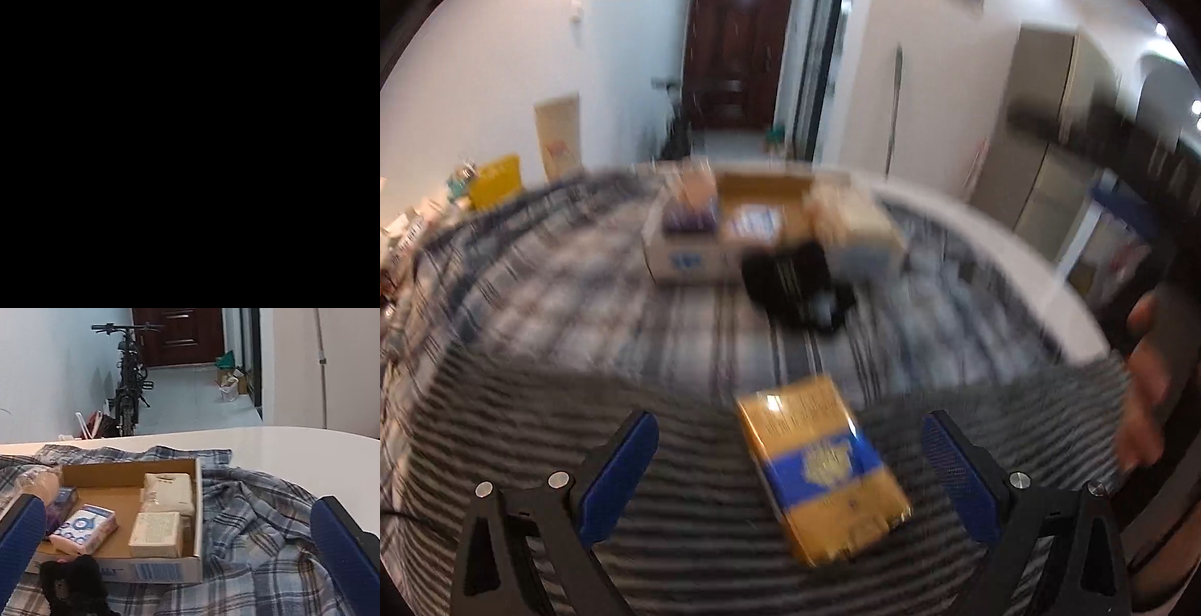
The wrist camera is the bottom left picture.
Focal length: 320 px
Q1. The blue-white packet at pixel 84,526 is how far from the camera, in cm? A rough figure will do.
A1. 35 cm

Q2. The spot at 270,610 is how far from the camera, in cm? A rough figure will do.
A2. 26 cm

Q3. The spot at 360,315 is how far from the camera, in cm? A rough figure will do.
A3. 136 cm

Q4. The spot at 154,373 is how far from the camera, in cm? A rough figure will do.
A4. 401 cm

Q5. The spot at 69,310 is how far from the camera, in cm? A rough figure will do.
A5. 192 cm

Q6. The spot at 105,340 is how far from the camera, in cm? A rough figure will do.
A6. 277 cm

